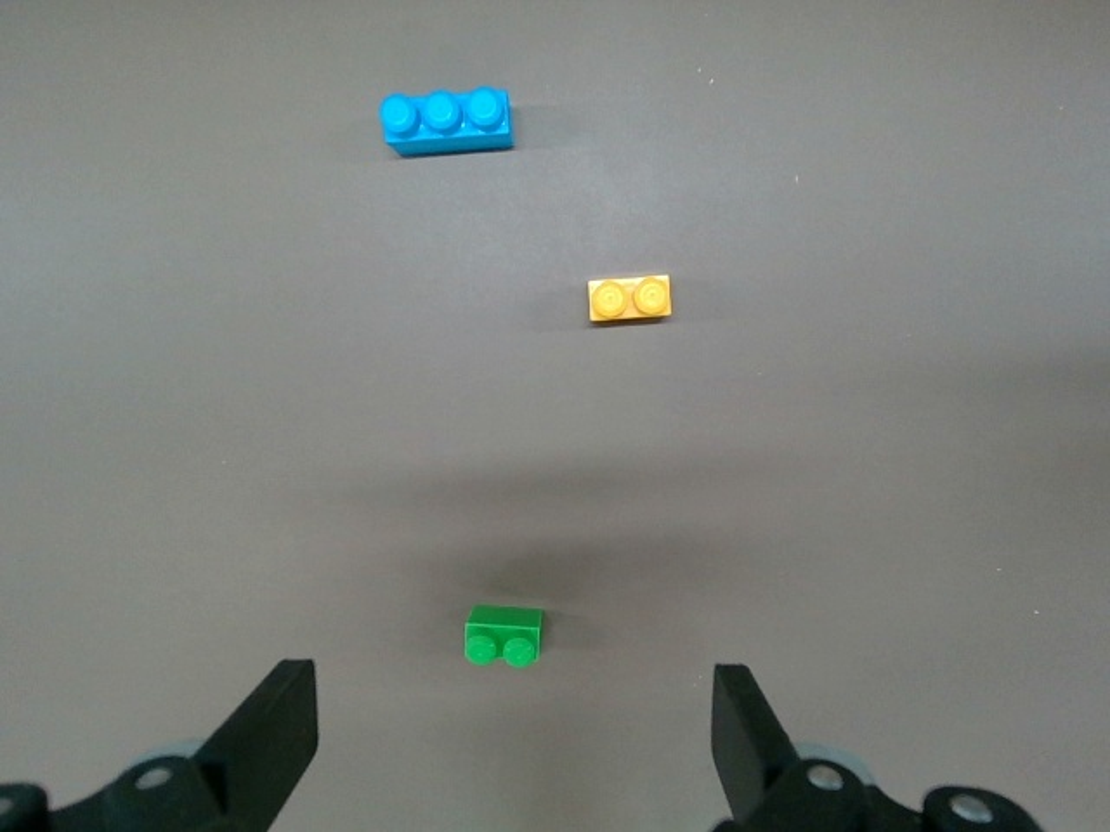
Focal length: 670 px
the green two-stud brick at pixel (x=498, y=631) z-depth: 0.57 metres
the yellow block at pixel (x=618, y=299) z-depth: 0.51 metres
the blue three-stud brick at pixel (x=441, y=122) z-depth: 0.49 metres
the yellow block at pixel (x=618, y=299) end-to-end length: 0.06 metres
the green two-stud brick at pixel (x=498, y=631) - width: 0.04 metres
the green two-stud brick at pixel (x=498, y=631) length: 0.06 metres
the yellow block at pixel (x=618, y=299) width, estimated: 0.03 metres
